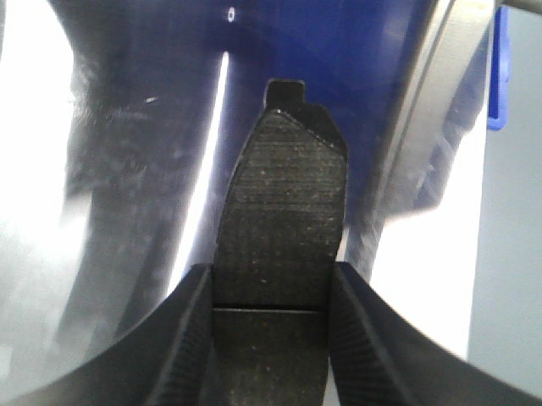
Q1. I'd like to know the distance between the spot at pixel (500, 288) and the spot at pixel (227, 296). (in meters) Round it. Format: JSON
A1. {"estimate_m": 1.17}

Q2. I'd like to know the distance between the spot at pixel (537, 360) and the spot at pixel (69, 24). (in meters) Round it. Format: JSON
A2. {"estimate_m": 0.93}

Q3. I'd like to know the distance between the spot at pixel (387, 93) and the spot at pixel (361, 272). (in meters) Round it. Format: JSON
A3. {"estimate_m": 0.16}

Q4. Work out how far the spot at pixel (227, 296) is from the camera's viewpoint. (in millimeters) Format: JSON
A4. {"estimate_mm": 125}

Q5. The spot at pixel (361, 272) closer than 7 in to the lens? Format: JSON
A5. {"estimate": false}

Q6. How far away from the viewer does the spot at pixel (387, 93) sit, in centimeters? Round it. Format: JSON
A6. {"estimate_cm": 36}

